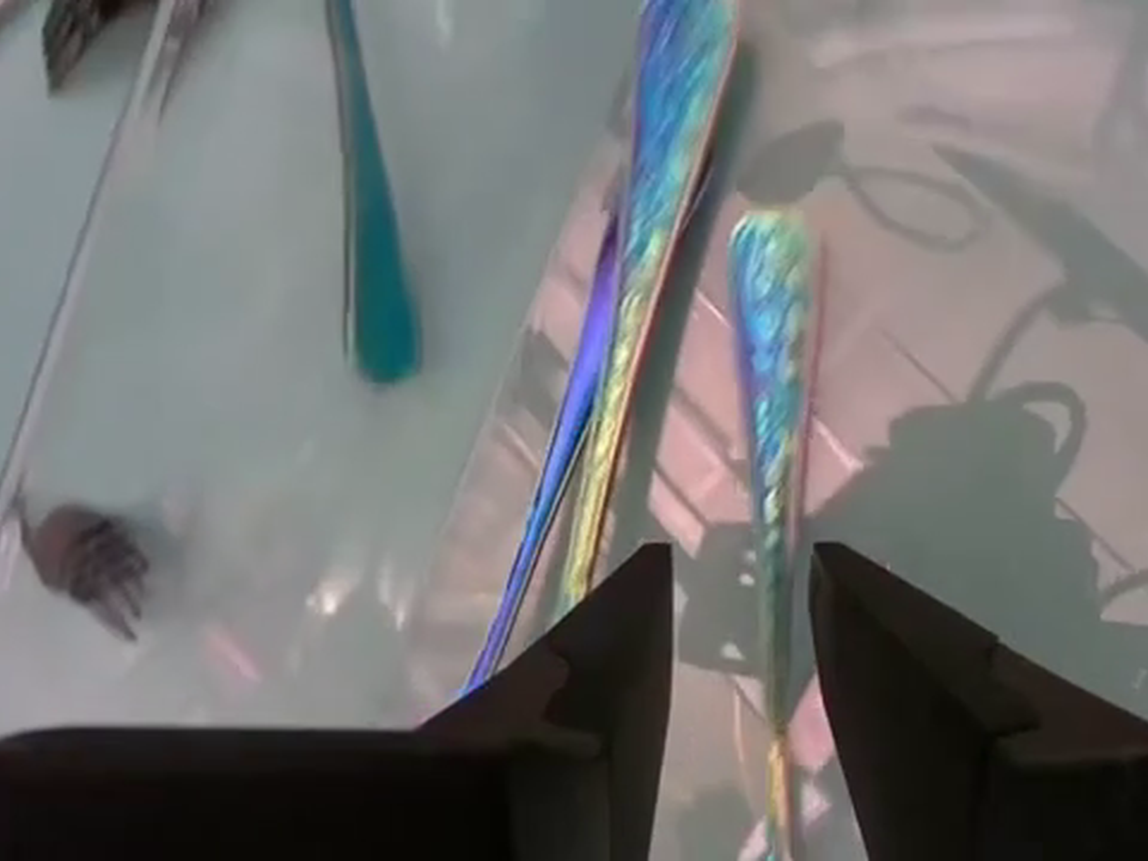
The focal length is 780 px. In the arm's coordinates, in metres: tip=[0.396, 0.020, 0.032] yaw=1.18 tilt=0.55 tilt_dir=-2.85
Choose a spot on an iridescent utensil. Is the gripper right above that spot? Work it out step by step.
Iridescent utensil: pixel (773, 407)
Spot straight below the gripper: (789, 557)
Error right in the image ≈ -0.002 m
Error up in the image ≈ 0.027 m
Image right, in the arm's axes = (cos(yaw), sin(yaw)) = (cos(1.18), sin(1.18)) = (0.381, 0.925)
Image up, in the arm's axes = (-sin(yaw), cos(yaw)) = (-0.925, 0.381)
Move = error right × image right + error up × image up = -0.002 × (0.381, 0.925) + 0.027 × (-0.925, 0.381) = (-0.026, 0.008) m
New position = tip + move = (0.396, 0.020) + (-0.026, 0.008) = (0.370, 0.028) m
Distance to move = √((-0.026)² + 0.008²) = 0.027 m
Lined up (within 0.02 m)? 0.027 ≥ 0.02, so no
